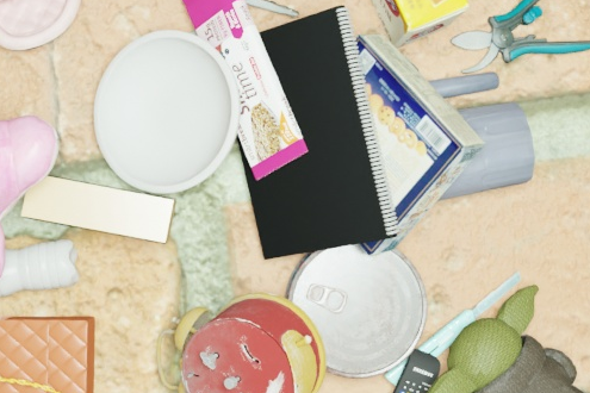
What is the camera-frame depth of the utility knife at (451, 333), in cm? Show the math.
Edge pixels: (389, 382), (521, 277)
Actual size across the line of sight: about 16.2 cm
Size in the image = sqrt((521 - 389)^2 + (382 - 277)^2) = 169 px
Focal length: about 1090 px
Depth = focal length * actual size / size in the image = 1090 * 16.2 / 169 = 104.5 cm
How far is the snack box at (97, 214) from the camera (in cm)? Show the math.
Edge pixels: (24, 194), (171, 221)
Actual size across the line of sight: about 13.5 cm
Size in the image = sqrt((171 - 24)^2 + (221 - 194)^2) = 149 px
Depth = focal length * actual size / size in the image = 1090 * 13.5 / 149 = 98.8 cm
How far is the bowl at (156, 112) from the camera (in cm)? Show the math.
Edge pixels: (164, 30), (164, 194)
Actual size across the line of sight: about 15.2 cm
Size in the image = 194 - 30 = 164 px
Depth = focal length * actual size / size in the image = 1090 * 15.2 / 164 = 101.0 cm
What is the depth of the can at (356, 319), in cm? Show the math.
Edge pixels: (286, 296), (426, 296)
Actual size across the line of sight: about 13.2 cm
Size in the image = 426 - 286 = 140 px
Depth = focal length * actual size / size in the image = 1090 * 13.2 / 140 = 102.8 cm
